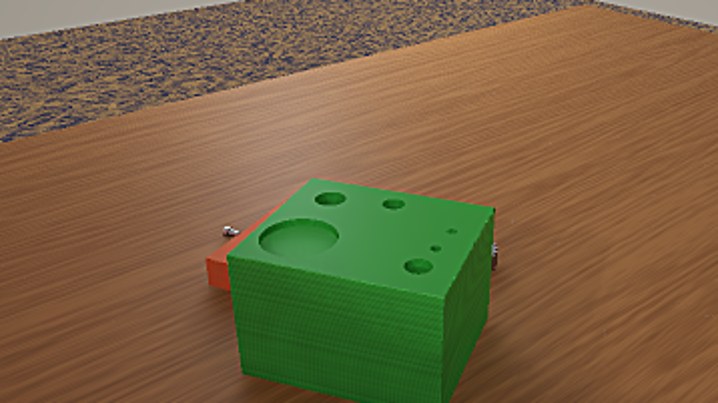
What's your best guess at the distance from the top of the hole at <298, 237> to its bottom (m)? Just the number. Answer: 0.004
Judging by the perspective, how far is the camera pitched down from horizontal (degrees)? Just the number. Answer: 27
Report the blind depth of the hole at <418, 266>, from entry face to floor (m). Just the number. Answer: 0.005
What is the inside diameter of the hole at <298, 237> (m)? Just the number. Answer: 0.041
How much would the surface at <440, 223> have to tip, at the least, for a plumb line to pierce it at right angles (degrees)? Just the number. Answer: 1
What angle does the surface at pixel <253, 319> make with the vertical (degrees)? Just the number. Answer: 0
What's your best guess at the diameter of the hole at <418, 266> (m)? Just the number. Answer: 0.014
